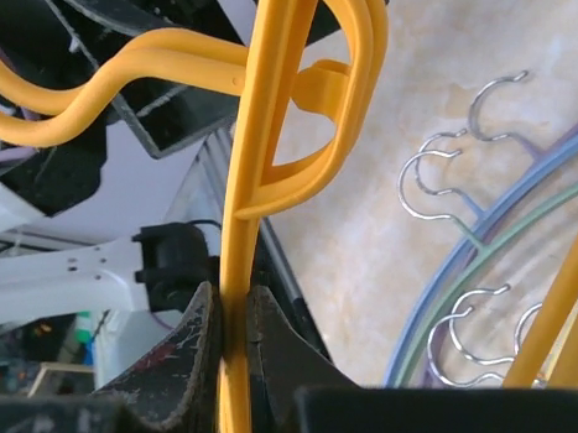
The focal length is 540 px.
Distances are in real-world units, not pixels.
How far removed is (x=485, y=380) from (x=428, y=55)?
27.4cm

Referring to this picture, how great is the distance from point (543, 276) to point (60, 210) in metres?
0.345

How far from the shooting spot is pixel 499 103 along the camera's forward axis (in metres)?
0.406

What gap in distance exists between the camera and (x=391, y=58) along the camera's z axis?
1.686 feet

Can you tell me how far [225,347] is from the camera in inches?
5.00

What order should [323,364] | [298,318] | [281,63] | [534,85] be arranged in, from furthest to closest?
1. [298,318]
2. [534,85]
3. [281,63]
4. [323,364]

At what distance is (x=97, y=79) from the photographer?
4.97 inches

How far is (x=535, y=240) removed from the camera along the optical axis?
362 millimetres

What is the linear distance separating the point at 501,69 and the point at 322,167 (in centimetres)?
33.8

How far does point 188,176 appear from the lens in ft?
2.833

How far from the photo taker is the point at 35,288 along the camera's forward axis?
1.577 feet

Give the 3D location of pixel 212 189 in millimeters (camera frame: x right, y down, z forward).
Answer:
(-113, -39, 780)

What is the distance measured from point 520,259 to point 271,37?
1.018ft

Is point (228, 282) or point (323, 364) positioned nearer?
point (323, 364)

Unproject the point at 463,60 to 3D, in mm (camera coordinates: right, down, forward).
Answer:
(140, -127, 442)

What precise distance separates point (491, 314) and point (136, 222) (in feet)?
2.134

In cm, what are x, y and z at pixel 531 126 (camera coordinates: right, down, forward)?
(16.7, -6.2, 38.0)

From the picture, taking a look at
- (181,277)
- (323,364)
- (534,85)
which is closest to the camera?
(323,364)

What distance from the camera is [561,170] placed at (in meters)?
0.356

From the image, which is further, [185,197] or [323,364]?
[185,197]

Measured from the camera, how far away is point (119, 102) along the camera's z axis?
0.247 metres

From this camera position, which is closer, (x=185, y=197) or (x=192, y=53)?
(x=192, y=53)
